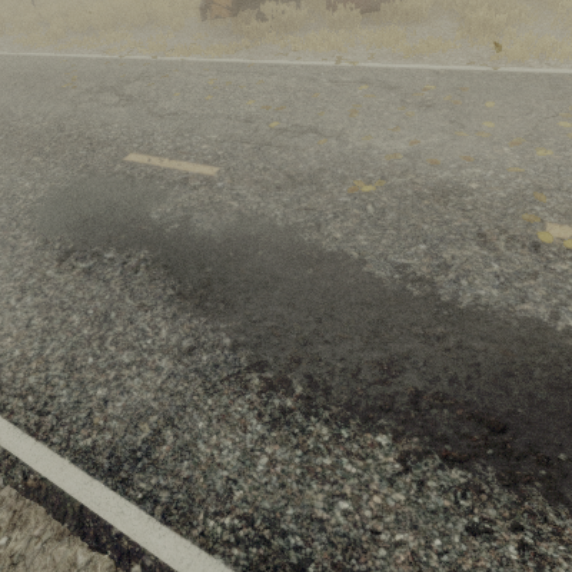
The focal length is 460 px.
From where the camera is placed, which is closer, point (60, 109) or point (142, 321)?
point (142, 321)

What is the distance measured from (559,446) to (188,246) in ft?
11.2

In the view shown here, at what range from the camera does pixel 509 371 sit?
3.38 meters

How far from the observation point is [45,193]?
5696mm

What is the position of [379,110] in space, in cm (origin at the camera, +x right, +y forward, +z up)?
(120, 627, 233)

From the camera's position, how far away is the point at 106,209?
5.28 metres

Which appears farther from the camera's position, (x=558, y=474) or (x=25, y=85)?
(x=25, y=85)

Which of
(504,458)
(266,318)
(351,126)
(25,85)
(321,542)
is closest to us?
(321,542)

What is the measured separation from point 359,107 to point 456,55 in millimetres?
2632

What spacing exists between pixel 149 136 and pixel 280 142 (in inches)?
79.9

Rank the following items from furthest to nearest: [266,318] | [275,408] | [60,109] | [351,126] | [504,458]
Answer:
[60,109] > [351,126] > [266,318] > [275,408] > [504,458]

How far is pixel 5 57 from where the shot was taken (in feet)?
35.3

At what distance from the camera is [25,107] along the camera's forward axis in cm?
792

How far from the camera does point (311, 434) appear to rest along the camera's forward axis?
10.5 ft

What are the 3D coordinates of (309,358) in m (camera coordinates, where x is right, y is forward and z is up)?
(0.16, 3.60, -0.56)

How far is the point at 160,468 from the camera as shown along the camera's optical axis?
10.2 ft

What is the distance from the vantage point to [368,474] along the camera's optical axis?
9.79ft

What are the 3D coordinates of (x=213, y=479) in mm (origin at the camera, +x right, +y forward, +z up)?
(-498, 3040, -1299)

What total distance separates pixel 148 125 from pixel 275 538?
599cm

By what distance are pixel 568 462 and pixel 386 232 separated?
7.53ft

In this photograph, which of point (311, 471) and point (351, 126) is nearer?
point (311, 471)

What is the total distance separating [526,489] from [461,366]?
85cm

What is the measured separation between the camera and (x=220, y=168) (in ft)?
18.4
